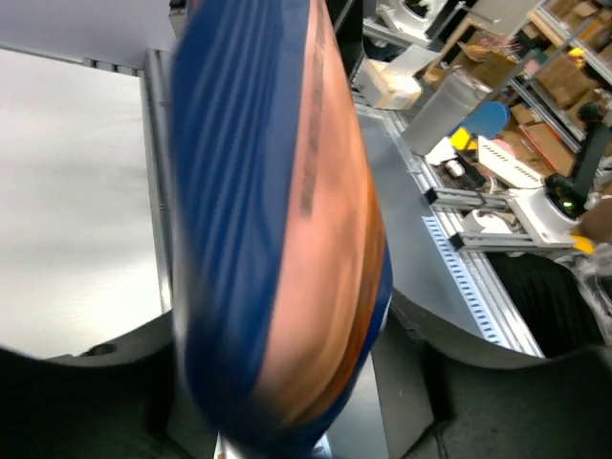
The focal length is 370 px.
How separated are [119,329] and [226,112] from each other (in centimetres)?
37.0

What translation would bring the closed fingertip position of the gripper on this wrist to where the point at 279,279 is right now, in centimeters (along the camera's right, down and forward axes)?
(-0.3, -1.2, -8.7)

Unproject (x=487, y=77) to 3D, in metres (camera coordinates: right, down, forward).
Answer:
(1.420, -1.225, 2.916)

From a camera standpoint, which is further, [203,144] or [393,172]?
[393,172]

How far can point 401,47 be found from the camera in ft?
4.036

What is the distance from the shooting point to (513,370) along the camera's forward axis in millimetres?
44

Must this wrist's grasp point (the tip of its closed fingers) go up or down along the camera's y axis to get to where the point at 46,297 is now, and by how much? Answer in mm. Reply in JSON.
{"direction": "down", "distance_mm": 43}

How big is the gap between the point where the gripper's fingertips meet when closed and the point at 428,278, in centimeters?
51.9

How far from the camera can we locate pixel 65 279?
37.1 centimetres

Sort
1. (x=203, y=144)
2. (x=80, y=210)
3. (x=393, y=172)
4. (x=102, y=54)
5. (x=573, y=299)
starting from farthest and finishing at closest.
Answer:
(x=573, y=299) > (x=393, y=172) > (x=102, y=54) > (x=80, y=210) > (x=203, y=144)

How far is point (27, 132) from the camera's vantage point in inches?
17.53

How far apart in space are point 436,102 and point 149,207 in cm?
61.8

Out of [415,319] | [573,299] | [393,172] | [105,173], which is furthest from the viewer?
[573,299]

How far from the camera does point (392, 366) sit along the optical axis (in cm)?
10.5

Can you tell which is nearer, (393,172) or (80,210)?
(80,210)

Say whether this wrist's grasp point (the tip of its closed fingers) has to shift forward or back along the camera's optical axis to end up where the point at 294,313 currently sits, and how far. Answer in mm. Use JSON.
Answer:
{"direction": "back", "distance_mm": 86}

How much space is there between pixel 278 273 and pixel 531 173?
2482mm

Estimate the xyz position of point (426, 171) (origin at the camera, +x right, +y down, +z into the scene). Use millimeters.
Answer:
(267, -137, 831)

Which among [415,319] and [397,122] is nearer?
[415,319]

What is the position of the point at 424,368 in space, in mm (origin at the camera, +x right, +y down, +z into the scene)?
(24, 28, 77)

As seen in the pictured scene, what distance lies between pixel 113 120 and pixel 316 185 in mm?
548

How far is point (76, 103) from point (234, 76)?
55.4cm

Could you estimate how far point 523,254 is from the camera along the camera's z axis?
853mm

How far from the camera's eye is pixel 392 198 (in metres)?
0.710

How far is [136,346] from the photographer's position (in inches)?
2.95

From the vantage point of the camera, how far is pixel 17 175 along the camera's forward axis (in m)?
0.410

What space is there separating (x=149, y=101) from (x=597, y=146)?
0.918 metres
